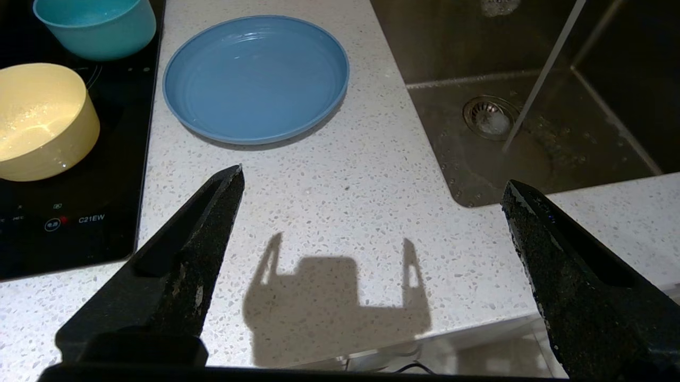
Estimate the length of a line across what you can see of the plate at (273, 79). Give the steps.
Physical span ≈ 19.6 cm
Edges: (163, 84), (348, 76)
Span in the image = √((348 - 163)² + (84 - 76)²) = 185 px
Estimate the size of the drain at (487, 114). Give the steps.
Physical span ≈ 10.0 cm
Edges: (466, 104), (511, 127)
Span in the image = √((511 - 466)² + (127 - 104)²) = 51 px
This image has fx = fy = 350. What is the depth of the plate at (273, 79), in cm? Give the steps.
Distance = focal length · physical span / span in the image = 350 · 19.6 / 185 = 37.1 cm
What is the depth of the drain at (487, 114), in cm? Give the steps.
Distance = focal length · physical span / span in the image = 350 · 10.0 / 51 = 68.6 cm
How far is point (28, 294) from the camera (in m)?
0.28
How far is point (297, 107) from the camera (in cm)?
38.0
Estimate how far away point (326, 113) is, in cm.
35.3
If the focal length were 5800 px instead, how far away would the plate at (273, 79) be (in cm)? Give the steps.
Distance = focal length · physical span / span in the image = 5800 · 19.6 / 185 = 614.5 cm
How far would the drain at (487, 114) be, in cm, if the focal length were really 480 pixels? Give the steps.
Distance = focal length · physical span / span in the image = 480 · 10.0 / 51 = 94.1 cm
